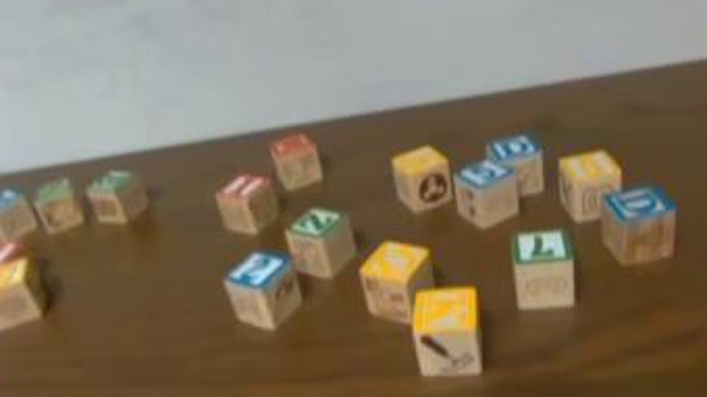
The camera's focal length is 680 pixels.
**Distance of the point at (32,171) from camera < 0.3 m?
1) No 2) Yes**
1

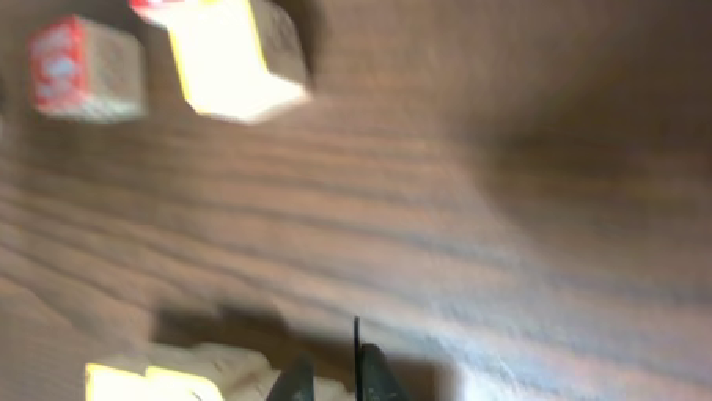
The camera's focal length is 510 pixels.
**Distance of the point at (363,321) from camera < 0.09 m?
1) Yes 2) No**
2

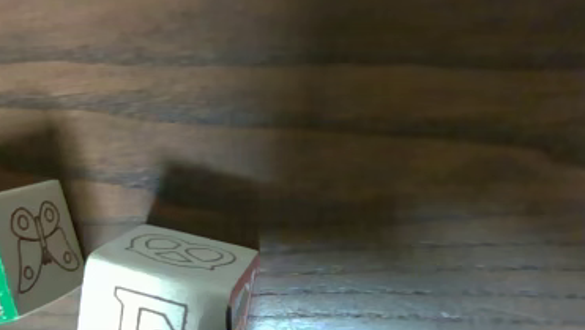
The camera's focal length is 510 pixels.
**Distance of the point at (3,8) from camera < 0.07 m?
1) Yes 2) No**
2

